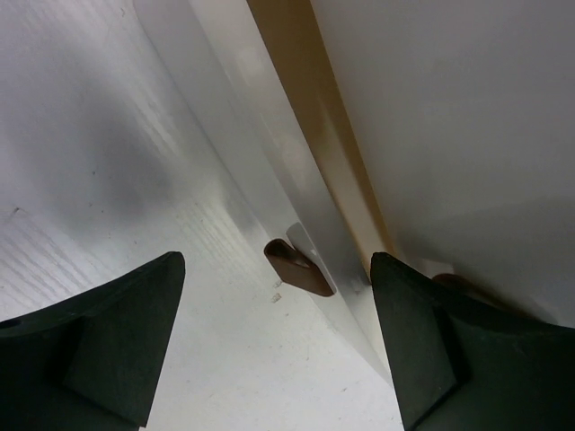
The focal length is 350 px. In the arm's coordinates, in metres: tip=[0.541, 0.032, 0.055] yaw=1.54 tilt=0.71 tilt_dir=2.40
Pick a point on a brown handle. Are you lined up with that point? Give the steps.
Brown handle: pixel (296, 268)
Spot straight below the gripper: (237, 224)
Gap right in the picture ≈ 0.009 m
Gap up in the picture ≈ -0.006 m
Picture right, in the arm's axes = (cos(yaw), sin(yaw)) = (cos(1.54), sin(1.54)) = (0.031, 1.000)
Picture up, in the arm's axes = (-sin(yaw), cos(yaw)) = (-1.000, 0.031)
Move = gap right × picture right + gap up × picture up = 0.009 × (0.031, 1.000) + (-0.006) × (-1.000, 0.031) = (0.006, 0.009) m
Target = tip + move = (0.541, 0.032) + (0.006, 0.009) = (0.547, 0.041) m
Length of the move = √(0.006² + 0.009²) = 0.011 m
Lined up (within 0.02 m)? 0.011 < 0.02, so yes
